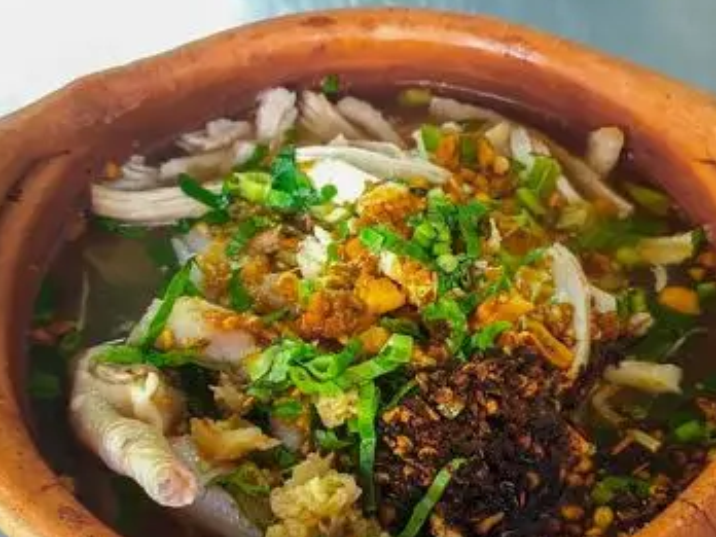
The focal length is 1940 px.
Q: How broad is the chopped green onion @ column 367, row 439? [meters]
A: 0.003 meters wide.
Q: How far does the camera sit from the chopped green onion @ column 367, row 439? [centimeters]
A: 39.6 centimeters.
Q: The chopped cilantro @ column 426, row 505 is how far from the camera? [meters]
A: It's roughly 0.392 meters from the lens.
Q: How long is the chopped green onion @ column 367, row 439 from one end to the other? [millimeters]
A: I'd guess 26 millimeters.
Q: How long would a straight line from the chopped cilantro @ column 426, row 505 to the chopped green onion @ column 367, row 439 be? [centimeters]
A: Close to 1.8 centimeters.
